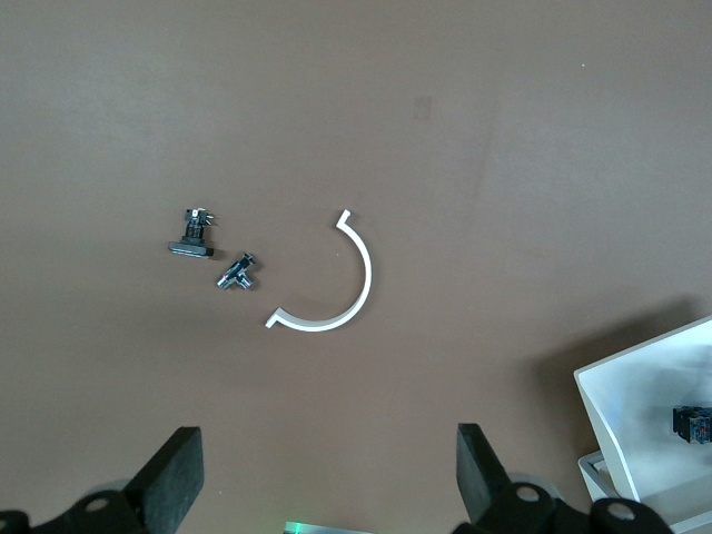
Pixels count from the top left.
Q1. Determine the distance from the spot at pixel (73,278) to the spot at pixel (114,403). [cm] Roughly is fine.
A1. 19 cm

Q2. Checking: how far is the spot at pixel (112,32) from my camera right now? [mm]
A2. 547 mm

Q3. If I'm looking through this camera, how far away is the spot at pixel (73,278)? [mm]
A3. 602 mm

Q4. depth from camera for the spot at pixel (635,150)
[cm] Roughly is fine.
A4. 57 cm

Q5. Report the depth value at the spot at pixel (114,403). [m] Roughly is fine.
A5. 0.63 m

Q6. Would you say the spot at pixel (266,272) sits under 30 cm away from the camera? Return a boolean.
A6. false

